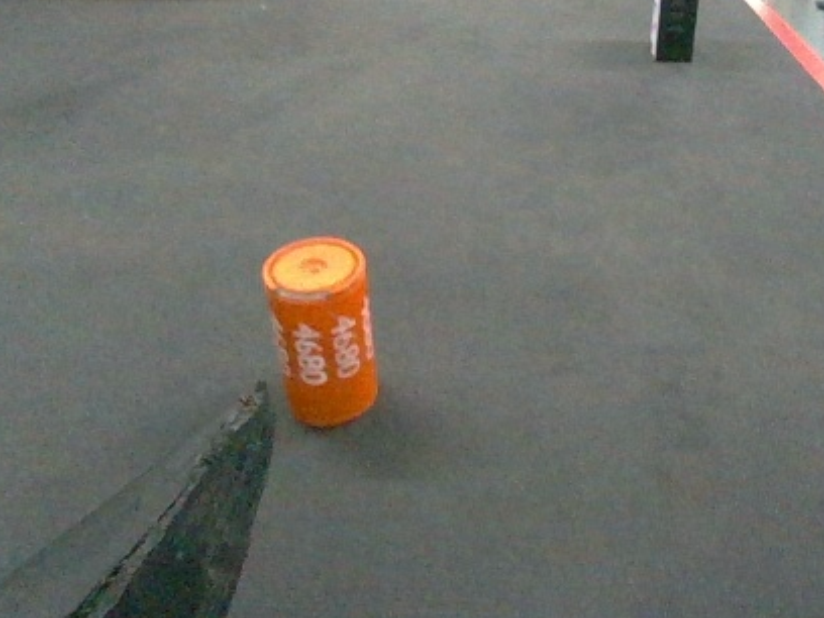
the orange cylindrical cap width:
1.7 inches.
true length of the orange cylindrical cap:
3.5 inches.
